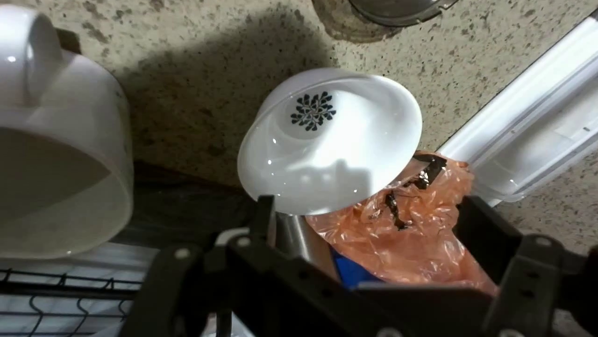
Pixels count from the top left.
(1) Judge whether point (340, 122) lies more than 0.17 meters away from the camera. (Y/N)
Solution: Y
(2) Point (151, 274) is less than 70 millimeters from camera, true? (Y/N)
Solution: N
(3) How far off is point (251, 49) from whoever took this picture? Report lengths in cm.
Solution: about 25.8 centimeters
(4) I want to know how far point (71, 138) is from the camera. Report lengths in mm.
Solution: about 163 millimeters
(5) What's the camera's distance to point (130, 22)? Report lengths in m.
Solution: about 0.224 meters
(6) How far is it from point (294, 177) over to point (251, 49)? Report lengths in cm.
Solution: about 11.5 centimeters
